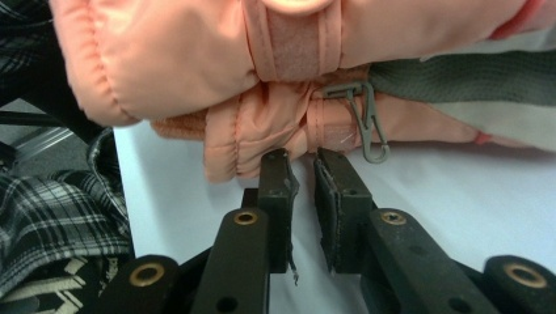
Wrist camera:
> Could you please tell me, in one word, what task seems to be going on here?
Folding
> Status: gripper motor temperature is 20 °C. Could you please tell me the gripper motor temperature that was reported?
The reported gripper motor temperature is 20 °C.
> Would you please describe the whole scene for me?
A padded, peach-orange fabric item lies bunched in layers on a white surface, with a small grey zipper pull hanging from it. The black jaws of a gripper point towards it from the bottom of the photo. Dark plaid fabric can be seen beyond the surface on the left.
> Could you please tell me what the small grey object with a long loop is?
It looks like a zipper pull.
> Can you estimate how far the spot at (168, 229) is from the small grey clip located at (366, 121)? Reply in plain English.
The distance is about 10.3 centimetres.
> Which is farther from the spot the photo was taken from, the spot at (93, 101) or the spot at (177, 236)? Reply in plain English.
It would be the spot at (177, 236).
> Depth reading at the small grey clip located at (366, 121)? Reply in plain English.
The camera is 11.7 centimetres from the small grey clip located at (366, 121).
